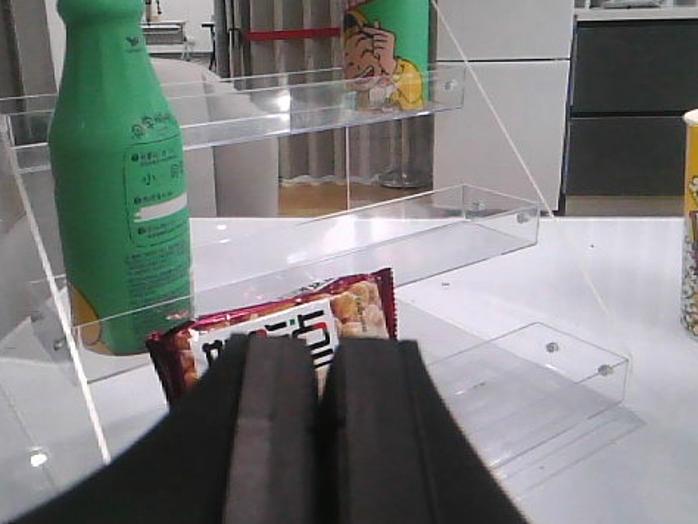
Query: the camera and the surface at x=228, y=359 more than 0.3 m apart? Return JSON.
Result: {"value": false}
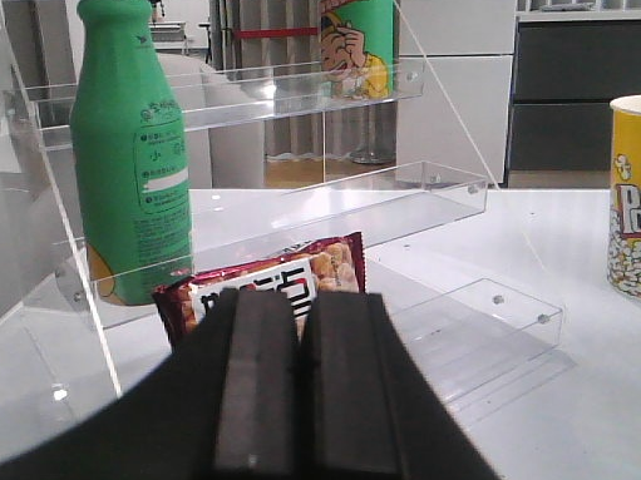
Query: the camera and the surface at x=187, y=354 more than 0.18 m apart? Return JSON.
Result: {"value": false}
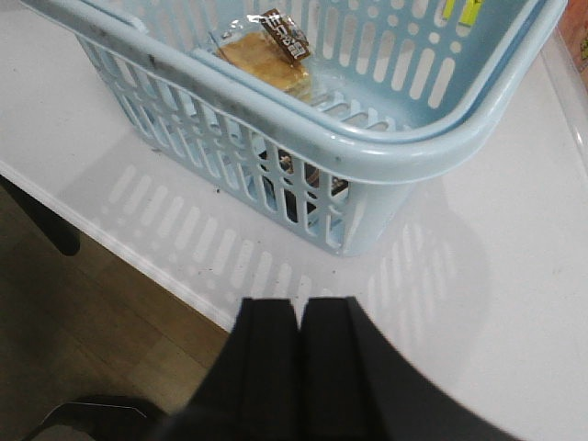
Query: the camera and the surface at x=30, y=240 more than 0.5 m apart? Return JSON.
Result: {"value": true}
